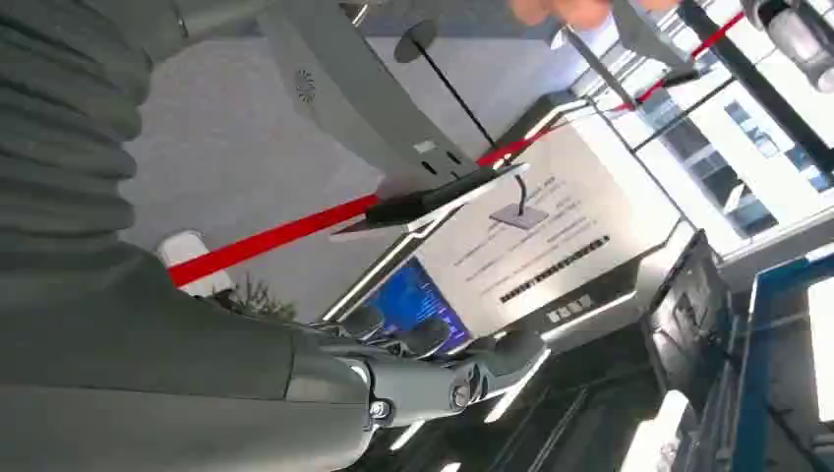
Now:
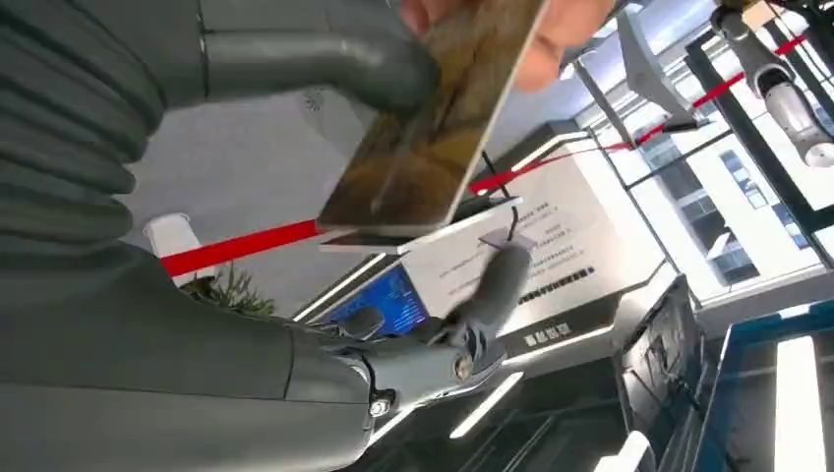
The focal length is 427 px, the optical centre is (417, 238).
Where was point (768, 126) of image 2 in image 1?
[772, 68]
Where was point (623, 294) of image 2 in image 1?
[641, 259]
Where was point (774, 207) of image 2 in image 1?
[787, 153]
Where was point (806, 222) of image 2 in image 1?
[824, 161]
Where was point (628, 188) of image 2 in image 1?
[634, 151]
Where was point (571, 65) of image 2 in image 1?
[561, 32]
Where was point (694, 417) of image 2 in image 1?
[730, 371]
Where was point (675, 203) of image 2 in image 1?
[683, 162]
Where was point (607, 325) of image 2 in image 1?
[629, 292]
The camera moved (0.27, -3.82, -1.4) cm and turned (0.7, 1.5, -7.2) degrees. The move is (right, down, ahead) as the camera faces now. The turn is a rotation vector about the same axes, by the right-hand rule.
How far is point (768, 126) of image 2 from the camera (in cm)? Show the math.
Match in image 1: (772, 68)
Lens distortion: small
Without the rotation = (772, 68) rotated by (-0.7, -1.5, 7.2) degrees = (770, 121)
Disparity in y = 121 − 126 = -5 px, too small to triangulate
Depth by eye ≈ 390.3 cm
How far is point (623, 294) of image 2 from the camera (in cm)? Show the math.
Match in image 1: (641, 259)
Lens distortion: small
Without the rotation = (641, 259) rotated by (-0.7, -1.5, 7.2) degrees = (623, 291)
Disparity in y = 291 − 294 = -3 px, too small to triangulate
Depth by eye ≈ 448.6 cm
